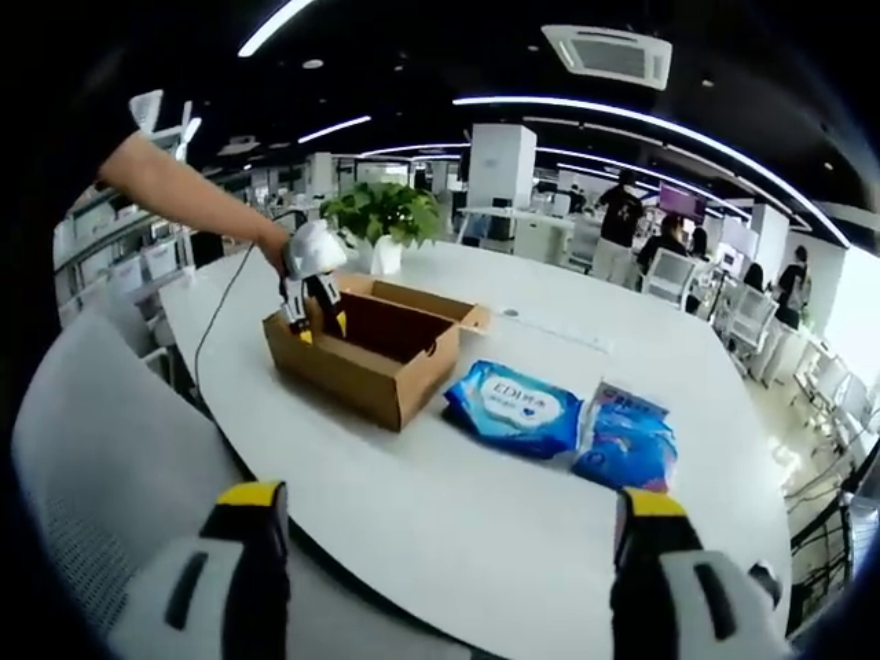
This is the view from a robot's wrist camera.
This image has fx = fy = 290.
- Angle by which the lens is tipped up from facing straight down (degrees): 61°
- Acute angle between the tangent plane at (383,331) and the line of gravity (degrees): 8°
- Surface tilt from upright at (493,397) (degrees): 86°
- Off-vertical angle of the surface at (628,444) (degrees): 54°
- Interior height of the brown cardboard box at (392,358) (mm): 86 millimetres
